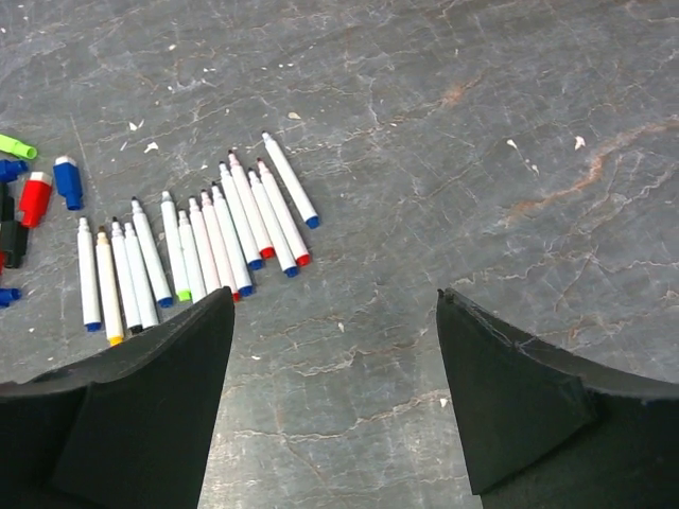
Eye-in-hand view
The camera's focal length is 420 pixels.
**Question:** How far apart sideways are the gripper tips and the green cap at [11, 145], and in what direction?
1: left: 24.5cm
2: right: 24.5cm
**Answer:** 1

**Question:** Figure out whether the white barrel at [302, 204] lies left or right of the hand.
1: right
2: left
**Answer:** 2

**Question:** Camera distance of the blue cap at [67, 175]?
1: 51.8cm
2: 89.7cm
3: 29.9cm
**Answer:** 3

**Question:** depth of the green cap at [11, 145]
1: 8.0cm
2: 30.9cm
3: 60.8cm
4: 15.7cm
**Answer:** 2

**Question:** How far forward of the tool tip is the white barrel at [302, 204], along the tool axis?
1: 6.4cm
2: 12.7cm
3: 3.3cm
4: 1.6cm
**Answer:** 2

